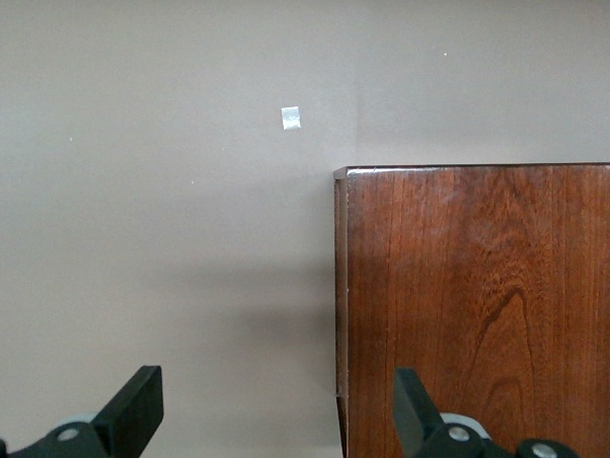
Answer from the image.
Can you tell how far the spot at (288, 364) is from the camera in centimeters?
roughly 59.2 cm
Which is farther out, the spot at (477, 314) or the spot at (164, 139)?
the spot at (164, 139)
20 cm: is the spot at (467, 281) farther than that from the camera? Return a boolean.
true
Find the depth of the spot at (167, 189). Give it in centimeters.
roughly 56.3 cm
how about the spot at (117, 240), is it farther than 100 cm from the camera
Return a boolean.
false
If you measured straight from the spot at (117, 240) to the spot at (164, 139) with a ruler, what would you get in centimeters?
roughly 16.4 cm
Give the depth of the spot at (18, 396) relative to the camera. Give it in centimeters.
roughly 60.2 cm
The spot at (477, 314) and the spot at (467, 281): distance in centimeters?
roughly 3.4 cm
